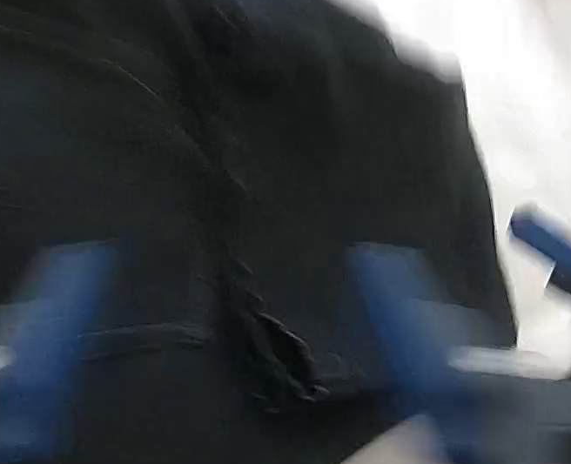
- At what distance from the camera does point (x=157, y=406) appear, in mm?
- Roughly 204 millimetres.
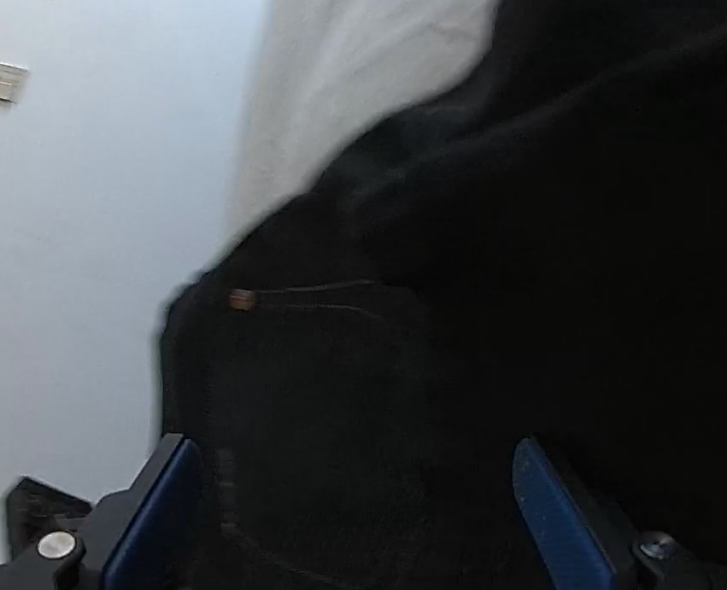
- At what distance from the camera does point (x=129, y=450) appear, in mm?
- Roughly 937 millimetres.
